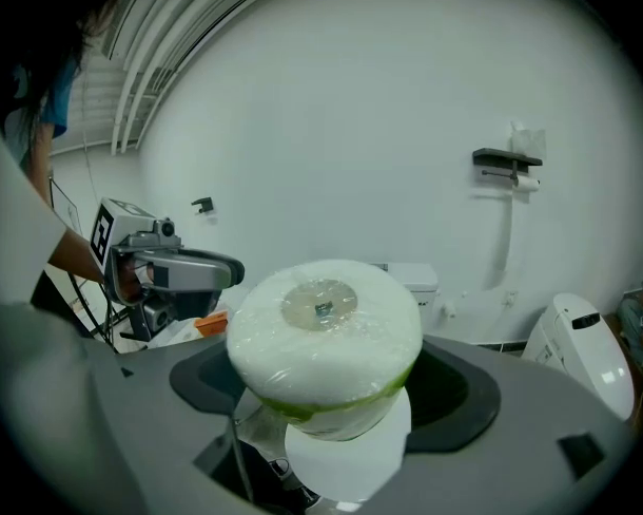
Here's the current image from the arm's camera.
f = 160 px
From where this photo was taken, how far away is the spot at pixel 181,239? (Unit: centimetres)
152.7 centimetres

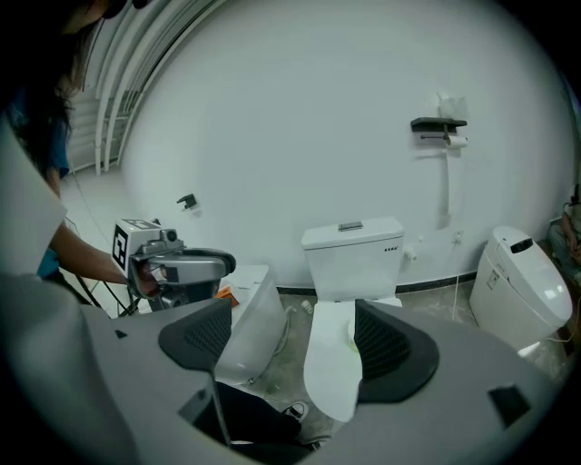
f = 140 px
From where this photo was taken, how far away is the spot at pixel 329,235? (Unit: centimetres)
48.3 centimetres

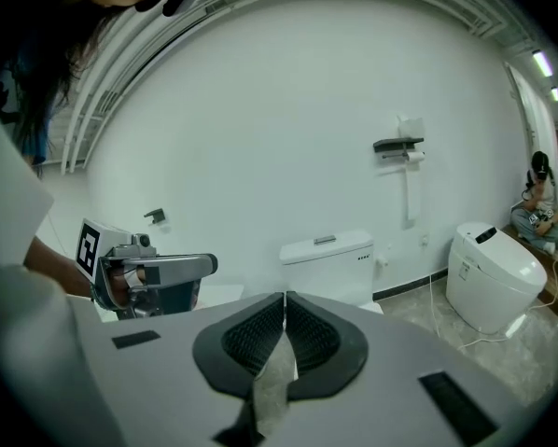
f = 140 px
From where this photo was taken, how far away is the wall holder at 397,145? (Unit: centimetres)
56.3 centimetres

